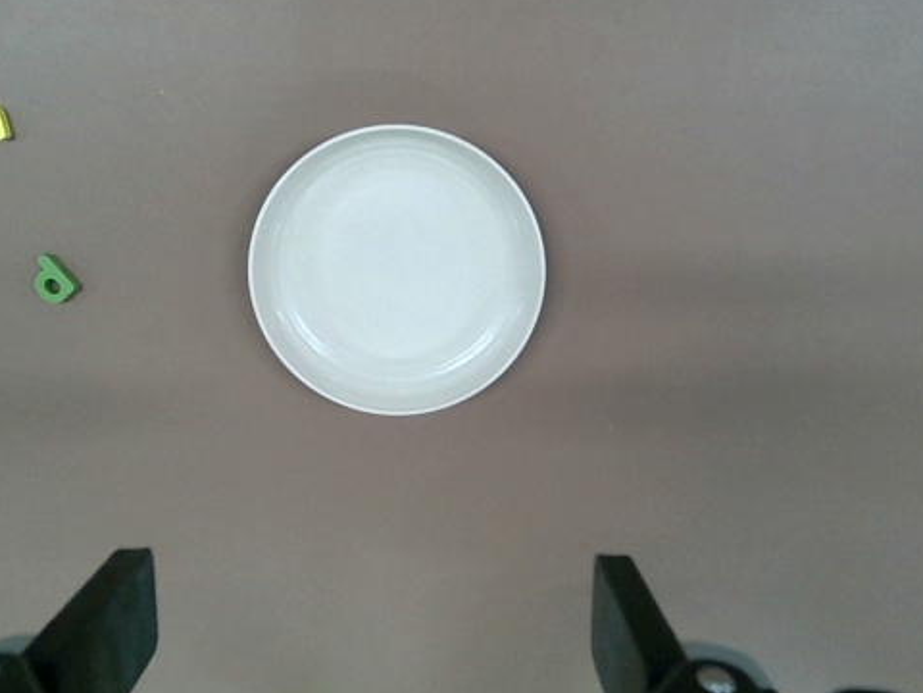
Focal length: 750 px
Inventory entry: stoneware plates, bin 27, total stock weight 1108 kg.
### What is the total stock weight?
The total stock weight is 1108 kg.

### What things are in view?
A pale plate, a small green letter-like piece, part of a yellow object and two dark gripper fingers.

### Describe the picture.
A round, pale plate sits on a plain grey-brown surface, with a small green piece and part of a yellow one at the left and dark gripper fingers at the bottom.

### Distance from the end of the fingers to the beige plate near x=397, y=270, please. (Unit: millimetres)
362 mm

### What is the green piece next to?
The green piece is to the left of the plate, on the same surface.

